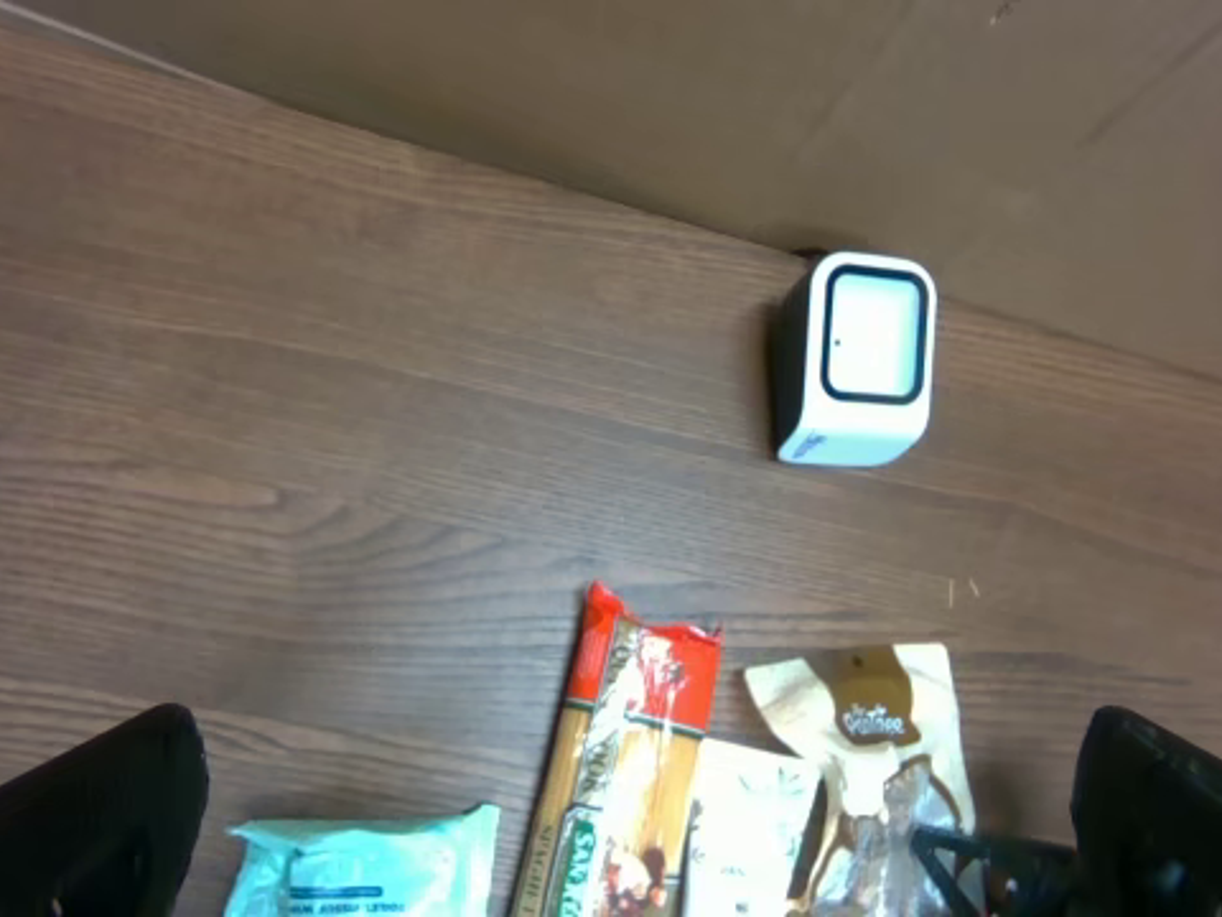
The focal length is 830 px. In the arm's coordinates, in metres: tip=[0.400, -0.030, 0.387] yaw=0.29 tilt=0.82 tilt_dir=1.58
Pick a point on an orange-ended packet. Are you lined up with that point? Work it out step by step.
Orange-ended packet: pixel (614, 801)
Where the gripper would land if it went straight down: (422, 739)
Gap right in the picture ≈ 0.100 m
Gap up in the picture ≈ -0.031 m
Picture right, in the arm's axes = (cos(yaw), sin(yaw)) = (cos(0.29), sin(0.29)) = (0.958, 0.286)
Picture up, in the arm's axes = (-sin(yaw), cos(yaw)) = (-0.286, 0.958)
Move = gap right · picture right + gap up · picture up = 0.100 · (0.958, 0.286) + (-0.031) · (-0.286, 0.958) = (0.105, -0.001) m
Goal = tip + move = (0.400, -0.030) + (0.105, -0.001) = (0.505, -0.031) m
Distance to move = √(0.105² + (-0.001)²) = 0.105 m
Lined up (within 0.02 m)? 0.105 ≥ 0.02, so no
